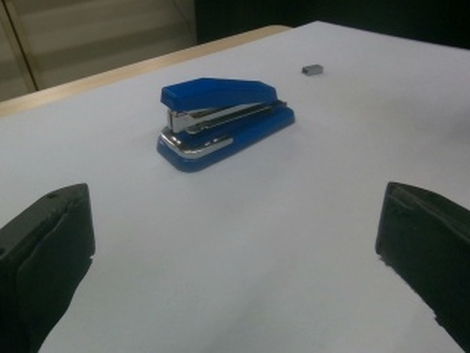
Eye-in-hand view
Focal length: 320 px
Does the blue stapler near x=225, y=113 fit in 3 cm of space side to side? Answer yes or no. no
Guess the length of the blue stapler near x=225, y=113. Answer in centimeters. I'd say 11.3 cm.
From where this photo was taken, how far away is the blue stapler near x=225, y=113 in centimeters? 27.7 cm or so.
